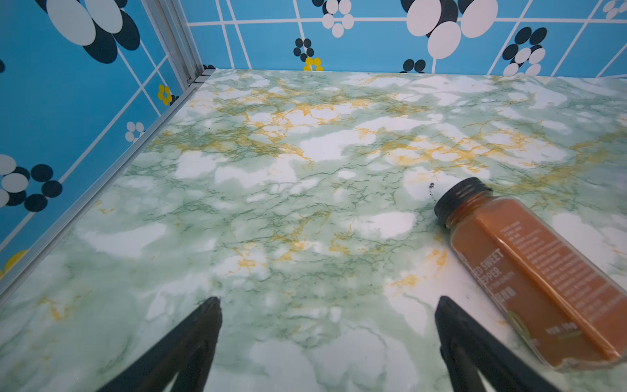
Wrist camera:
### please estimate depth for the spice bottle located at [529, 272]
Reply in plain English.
I'd estimate 0.124 m.

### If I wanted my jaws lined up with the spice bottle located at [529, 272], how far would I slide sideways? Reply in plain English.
Something like 0.117 m to the right.

